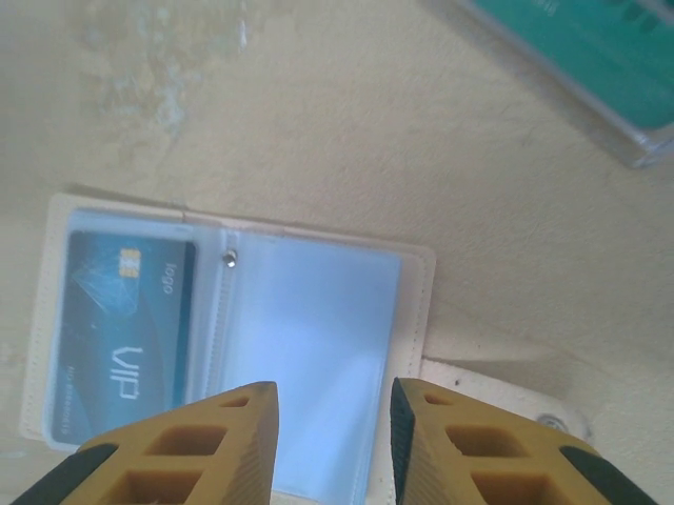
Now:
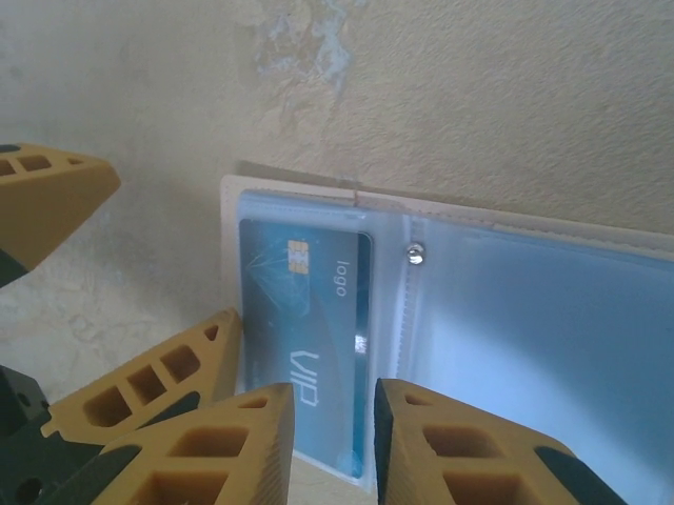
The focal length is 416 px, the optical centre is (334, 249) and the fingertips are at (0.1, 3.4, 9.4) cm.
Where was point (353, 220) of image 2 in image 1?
[182, 232]
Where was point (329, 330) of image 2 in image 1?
[154, 325]
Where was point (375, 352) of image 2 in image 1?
[194, 341]
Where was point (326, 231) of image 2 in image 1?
[158, 241]
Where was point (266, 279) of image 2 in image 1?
[94, 285]
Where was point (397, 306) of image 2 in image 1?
[214, 300]
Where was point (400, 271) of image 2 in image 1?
[217, 272]
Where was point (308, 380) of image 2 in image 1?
[129, 374]
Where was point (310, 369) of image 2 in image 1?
[132, 364]
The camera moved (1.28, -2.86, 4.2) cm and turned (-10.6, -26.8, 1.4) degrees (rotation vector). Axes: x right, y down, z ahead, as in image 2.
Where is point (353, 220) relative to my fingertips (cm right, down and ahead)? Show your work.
Match in image 1: (182, 232)
Lens distortion: small
Without the rotation = (182, 232) rotated by (10.6, 26.8, -1.4) degrees = (381, 156)
Shift in y = 156 - 220 = -64 px
Pixels from centre = 156 - 249 = -93 px
Depth = (focal length * move down - pixels from centre * move ahead) / shift = (416 * (-2.86) - (-93) * 4.2) / (-64) = (-1189.76 - (-390.6)) / (-64) = -799.16 / (-64) = 12.5 cm
Right of the camera = (x - centre x) * depth / focal length = (353 - 334) * 12.5 / 416 = 0.6 cm
Down from the camera = (y - centre y) * depth / focal length = (220 - 249) * 12.5 / 416 = -0.9 cm
From the fingertips = (right, down, depth) - fingertips = (0.6, -0.9, 12.5) - (0.1, 3.4, 9.4) = (0.5, -4.3, 3.1) cm
Between the fingers? no
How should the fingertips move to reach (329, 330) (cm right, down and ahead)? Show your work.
Match in image 1: (154, 325)
Lens distortion: small
Without the rotation = (154, 325) rotated by (10.6, 26.8, -1.4) degrees = (361, 245)
Shift in y = 245 - 330 = -85 px
Pixels from centre = 245 - 249 = -4 px
Depth = (focal length * move down - pixels from centre * move ahead) / shift = (416 * (-2.86) - (-4) * 4.2) / (-85) = (-1189.76 - (-16.8)) / (-85) = -1172.96 / (-85) = 13.8 cm
Right of the camera = (x - centre x) * depth / focal length = (329 - 334) * 13.8 / 416 = -0.2 cm
Down from the camera = (y - centre y) * depth / focal length = (330 - 249) * 13.8 / 416 = 2.7 cm
From the fingertips = (right, down, depth) - fingertips = (-0.2, 2.7, 13.8) - (0.1, 3.4, 9.4) = (-0.3, -0.7, 4.4) cm
Between the fingers? no
